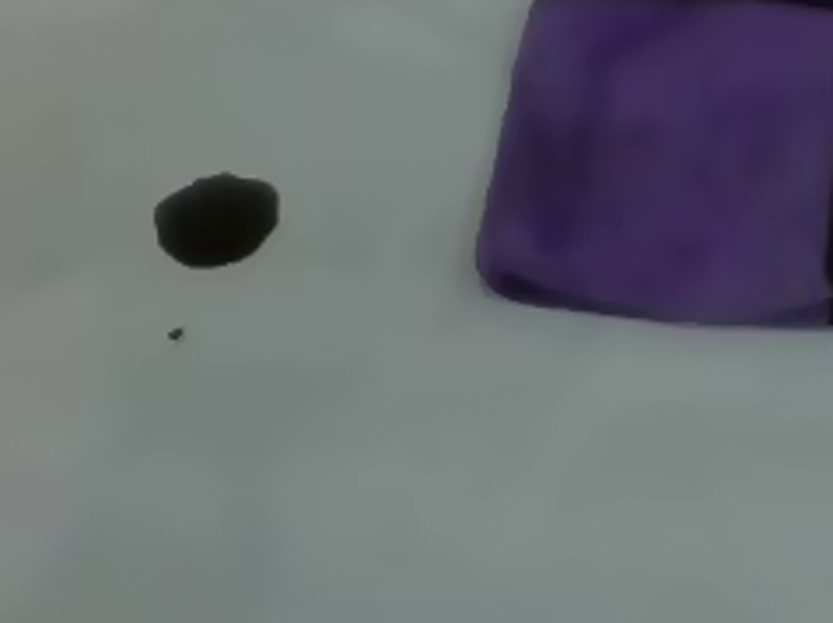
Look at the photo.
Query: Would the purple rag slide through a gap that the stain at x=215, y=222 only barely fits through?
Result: no
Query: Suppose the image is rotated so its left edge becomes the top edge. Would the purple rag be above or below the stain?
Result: below
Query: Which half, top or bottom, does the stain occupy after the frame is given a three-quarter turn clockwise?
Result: bottom
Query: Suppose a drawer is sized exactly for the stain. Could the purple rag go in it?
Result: no
